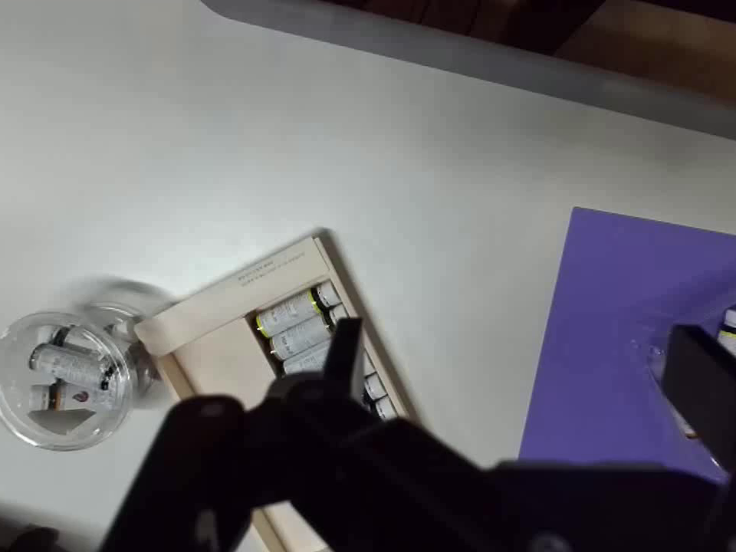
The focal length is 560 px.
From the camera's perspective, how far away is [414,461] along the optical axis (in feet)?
0.289

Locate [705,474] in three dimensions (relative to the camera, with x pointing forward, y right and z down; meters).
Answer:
(0.525, 0.330, 0.194)

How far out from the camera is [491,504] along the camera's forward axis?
0.075 metres

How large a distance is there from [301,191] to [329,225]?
39 mm

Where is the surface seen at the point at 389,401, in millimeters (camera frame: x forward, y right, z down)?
(523, 21, 117)

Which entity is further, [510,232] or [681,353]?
[510,232]

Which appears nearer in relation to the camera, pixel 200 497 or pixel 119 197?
pixel 200 497

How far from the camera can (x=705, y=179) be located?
0.478 m

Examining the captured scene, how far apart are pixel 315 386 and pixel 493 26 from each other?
119.4 centimetres

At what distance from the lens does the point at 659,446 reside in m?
0.523

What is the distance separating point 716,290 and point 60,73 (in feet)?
2.011

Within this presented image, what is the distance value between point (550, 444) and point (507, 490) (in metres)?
0.496

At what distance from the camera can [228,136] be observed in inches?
19.93

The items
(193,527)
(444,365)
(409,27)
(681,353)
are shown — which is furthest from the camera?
(444,365)

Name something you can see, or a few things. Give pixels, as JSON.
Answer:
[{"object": "round clear tub", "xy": [8, 379]}]

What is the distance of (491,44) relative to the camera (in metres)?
0.480

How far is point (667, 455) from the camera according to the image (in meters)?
0.524

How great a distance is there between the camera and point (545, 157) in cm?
48.7
